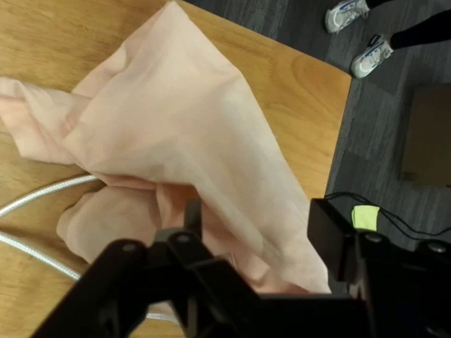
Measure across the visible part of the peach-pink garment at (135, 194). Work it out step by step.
True span ≈ 18.7 cm
Endpoints: (59, 234), (268, 126)
Span in the image = √((268 - 59)² + (234 - 126)²) = 235 px
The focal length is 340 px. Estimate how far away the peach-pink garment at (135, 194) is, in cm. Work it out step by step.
Depth = focal length × true span / span in the image = 340 × 18.7 / 235 = 27.1 cm
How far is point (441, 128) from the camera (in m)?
1.75
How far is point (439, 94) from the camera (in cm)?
177.2
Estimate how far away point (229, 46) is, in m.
0.32
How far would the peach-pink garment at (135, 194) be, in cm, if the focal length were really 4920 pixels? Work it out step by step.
Depth = focal length × true span / span in the image = 4920 × 18.7 / 235 = 391.5 cm
